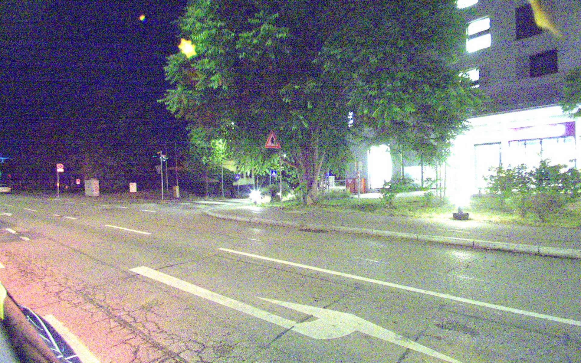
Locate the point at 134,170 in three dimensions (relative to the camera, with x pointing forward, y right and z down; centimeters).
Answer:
(3053, -1533, -100)

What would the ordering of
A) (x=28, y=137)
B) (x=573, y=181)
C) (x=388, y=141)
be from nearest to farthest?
(x=573, y=181) → (x=388, y=141) → (x=28, y=137)

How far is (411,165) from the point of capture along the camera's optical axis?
861 inches

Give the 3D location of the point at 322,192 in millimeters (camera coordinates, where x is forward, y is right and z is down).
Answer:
(17572, 2131, 700)

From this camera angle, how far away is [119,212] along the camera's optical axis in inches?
595

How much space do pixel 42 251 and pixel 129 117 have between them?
26.0m

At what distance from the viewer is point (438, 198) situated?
12.0m

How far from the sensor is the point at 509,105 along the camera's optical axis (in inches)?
590

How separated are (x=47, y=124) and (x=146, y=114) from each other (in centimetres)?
1648

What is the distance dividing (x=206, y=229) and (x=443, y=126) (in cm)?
916

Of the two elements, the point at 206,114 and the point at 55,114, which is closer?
the point at 206,114

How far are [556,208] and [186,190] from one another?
127 feet

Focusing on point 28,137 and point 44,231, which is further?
point 28,137

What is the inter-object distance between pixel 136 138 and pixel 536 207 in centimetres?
3153

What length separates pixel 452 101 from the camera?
330 inches

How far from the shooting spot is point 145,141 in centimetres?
3094

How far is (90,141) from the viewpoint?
28232 millimetres

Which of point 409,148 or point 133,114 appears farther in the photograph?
point 133,114

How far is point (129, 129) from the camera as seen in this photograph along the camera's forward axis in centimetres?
3046

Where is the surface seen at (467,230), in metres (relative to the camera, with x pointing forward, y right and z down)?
(7.10, 4.26, 1.15)

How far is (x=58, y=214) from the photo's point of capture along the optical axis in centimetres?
1436

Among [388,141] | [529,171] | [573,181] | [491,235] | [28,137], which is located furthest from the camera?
[28,137]

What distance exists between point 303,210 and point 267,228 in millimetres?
3079
